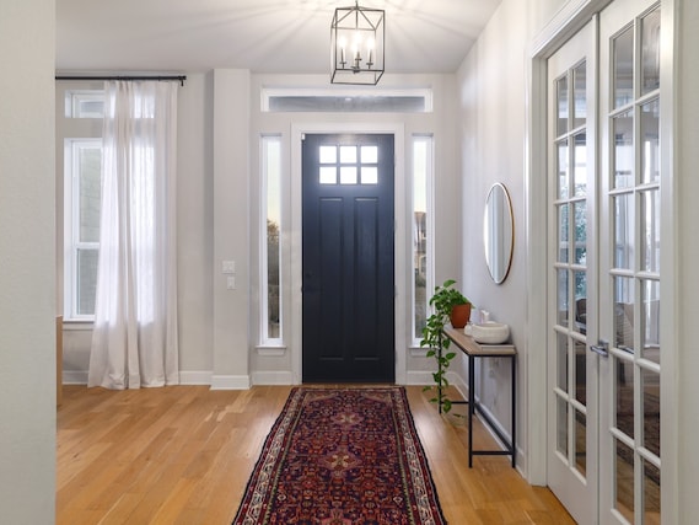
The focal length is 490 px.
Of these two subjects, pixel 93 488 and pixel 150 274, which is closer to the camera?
pixel 93 488

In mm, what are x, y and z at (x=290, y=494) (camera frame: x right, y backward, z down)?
(-311, -2583, 1226)

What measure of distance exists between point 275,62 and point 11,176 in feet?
12.2

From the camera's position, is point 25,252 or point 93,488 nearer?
point 25,252

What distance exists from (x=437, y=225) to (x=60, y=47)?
3.66 meters

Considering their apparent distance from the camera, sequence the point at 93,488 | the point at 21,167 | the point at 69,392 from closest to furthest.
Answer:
the point at 21,167
the point at 93,488
the point at 69,392

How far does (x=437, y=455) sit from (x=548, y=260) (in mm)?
1402

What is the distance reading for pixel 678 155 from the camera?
1.49 metres

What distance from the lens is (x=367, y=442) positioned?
130 inches

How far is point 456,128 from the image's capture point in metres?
4.69

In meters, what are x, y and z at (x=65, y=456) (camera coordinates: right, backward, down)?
(-1.80, -3.10, 1.23)

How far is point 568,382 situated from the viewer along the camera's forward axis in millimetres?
2512

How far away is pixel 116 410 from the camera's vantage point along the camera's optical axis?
13.1 ft

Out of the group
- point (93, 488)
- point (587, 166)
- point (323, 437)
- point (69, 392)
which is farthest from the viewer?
point (69, 392)

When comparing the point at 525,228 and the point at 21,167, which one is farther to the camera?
the point at 525,228

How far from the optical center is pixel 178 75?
15.4ft

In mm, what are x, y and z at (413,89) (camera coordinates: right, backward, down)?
(624, -4795, -1693)

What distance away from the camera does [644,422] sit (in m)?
1.82

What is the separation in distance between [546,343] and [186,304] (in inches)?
132

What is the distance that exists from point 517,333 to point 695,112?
1.78 metres

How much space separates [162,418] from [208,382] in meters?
0.93

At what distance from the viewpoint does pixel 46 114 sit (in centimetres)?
124

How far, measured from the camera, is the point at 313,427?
358cm
